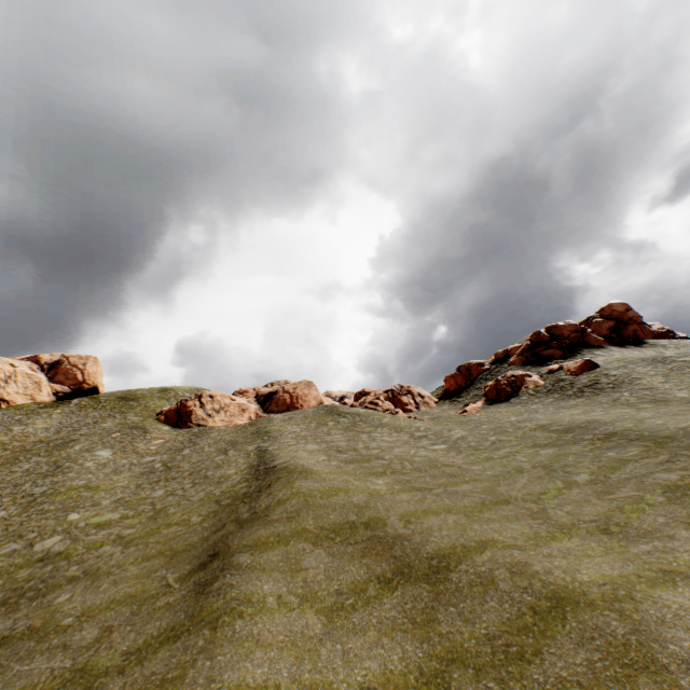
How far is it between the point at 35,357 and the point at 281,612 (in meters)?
80.6

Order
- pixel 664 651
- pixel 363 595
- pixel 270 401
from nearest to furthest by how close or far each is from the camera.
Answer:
pixel 664 651
pixel 363 595
pixel 270 401

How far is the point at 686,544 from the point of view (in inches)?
379

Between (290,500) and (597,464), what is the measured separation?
1471 cm

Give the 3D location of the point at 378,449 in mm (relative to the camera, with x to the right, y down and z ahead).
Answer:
(2607, 7987, 26484)

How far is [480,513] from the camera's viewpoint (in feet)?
45.0

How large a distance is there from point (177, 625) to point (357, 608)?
16.9ft

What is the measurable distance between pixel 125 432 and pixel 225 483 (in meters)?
27.7

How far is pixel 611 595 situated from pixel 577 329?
45.6 m

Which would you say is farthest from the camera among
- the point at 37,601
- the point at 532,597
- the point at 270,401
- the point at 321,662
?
the point at 270,401

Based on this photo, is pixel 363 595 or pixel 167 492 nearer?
pixel 363 595

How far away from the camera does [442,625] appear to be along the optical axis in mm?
8508

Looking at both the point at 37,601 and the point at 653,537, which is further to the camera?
the point at 37,601

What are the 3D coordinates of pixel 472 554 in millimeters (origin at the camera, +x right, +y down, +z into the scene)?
(3972, 6520, 10727)

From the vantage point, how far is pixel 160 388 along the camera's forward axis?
234ft

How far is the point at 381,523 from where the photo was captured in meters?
13.7

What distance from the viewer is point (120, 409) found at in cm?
5819

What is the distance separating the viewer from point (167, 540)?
16594 mm

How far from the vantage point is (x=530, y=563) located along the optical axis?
9719mm

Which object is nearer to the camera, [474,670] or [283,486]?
[474,670]

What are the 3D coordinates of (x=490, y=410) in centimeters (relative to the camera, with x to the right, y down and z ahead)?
(1605, 722, 3819)

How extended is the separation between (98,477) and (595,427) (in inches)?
1484

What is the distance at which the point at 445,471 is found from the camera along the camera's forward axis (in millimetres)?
19828
